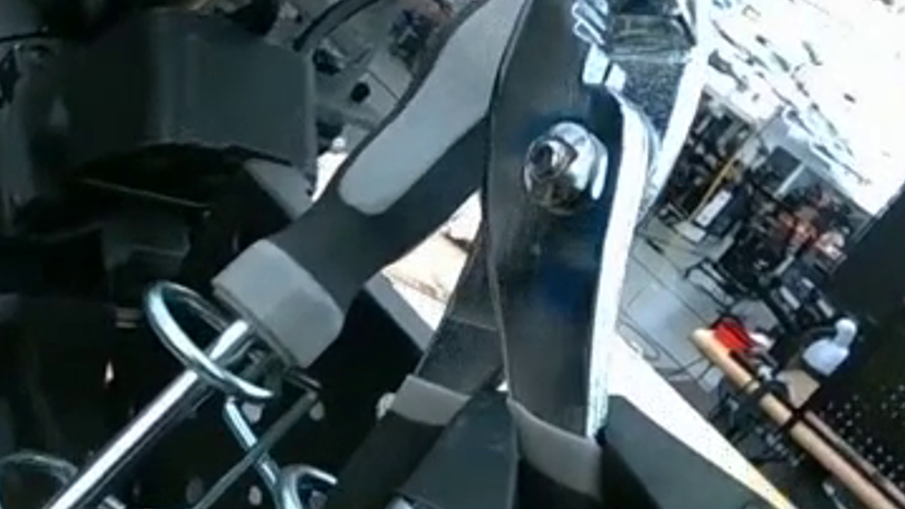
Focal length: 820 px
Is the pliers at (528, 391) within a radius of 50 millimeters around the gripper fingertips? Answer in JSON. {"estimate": true}
